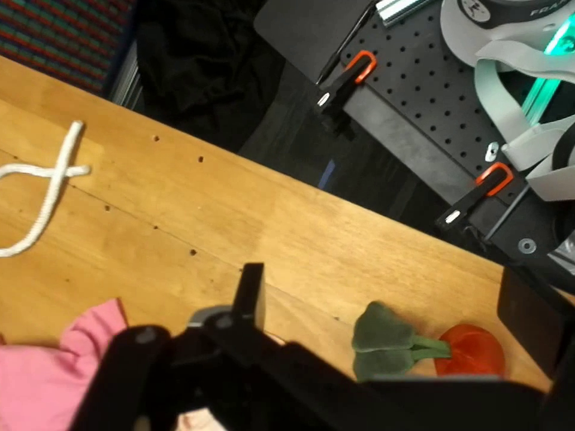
* **closest to lens, pixel [212, 325] or pixel [375, 313]:** pixel [212, 325]
* **closer: pixel [256, 188] or pixel [272, 158]:** pixel [256, 188]
* **depth of pixel [34, 95]:** 72.1 cm
* **pixel [336, 273] distance to camera:** 55.9 cm
* **pixel [456, 170] z distance from camera:** 56.0 cm
